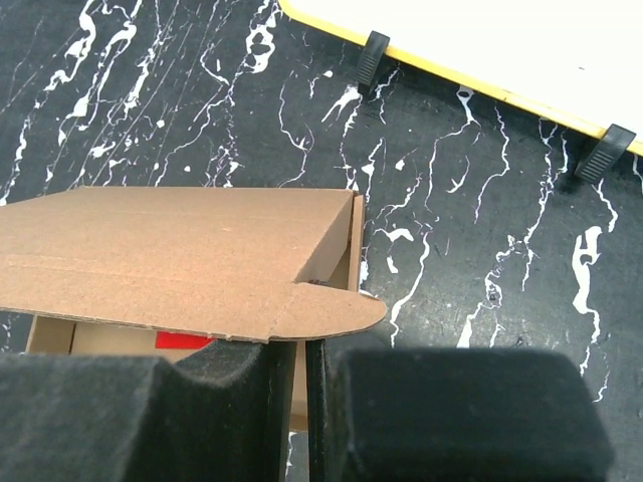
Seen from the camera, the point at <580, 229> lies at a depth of 232 millimeters.
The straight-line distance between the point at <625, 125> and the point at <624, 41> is 42 millimeters.
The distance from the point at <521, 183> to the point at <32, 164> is 374 millimeters.
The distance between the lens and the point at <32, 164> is 324 millimeters.
